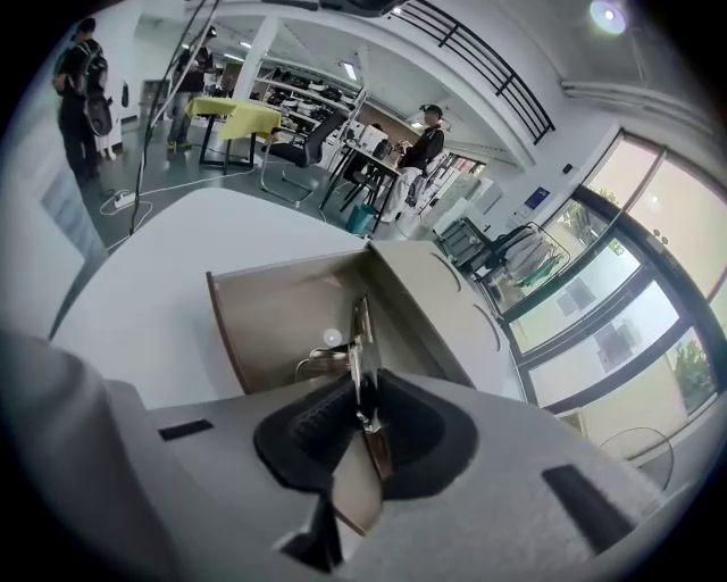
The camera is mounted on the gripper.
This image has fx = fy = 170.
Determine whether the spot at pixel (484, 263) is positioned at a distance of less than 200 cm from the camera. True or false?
False.
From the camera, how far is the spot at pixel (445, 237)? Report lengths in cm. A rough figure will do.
333
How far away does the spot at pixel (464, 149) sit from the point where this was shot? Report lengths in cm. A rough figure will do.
416
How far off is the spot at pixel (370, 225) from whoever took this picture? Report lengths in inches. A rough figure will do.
82
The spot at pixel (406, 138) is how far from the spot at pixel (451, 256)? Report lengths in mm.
5871
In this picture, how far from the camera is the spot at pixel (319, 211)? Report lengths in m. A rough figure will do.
1.72
